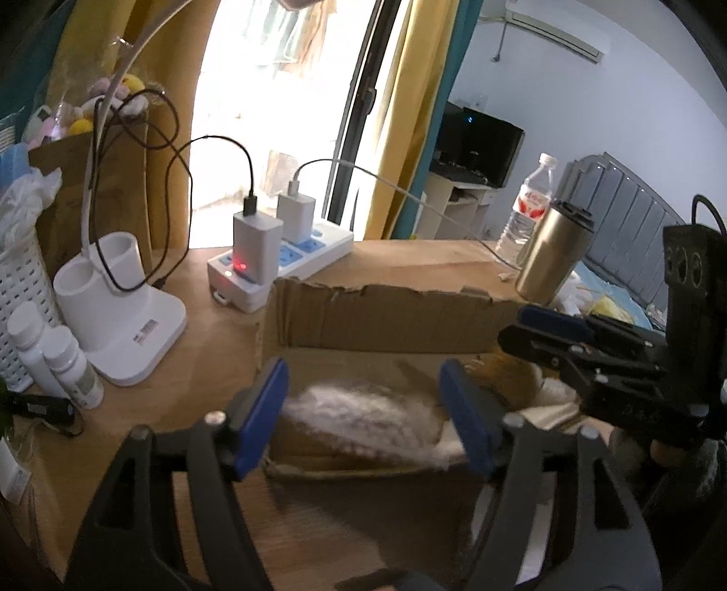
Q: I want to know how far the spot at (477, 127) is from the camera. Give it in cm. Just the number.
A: 149.1
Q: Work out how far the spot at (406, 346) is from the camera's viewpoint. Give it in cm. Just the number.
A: 24.3
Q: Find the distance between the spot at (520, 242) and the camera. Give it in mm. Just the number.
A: 436
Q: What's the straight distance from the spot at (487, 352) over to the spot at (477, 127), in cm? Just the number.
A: 180.2
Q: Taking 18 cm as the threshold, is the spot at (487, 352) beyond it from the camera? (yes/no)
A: yes
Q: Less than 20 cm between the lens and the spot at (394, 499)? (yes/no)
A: yes
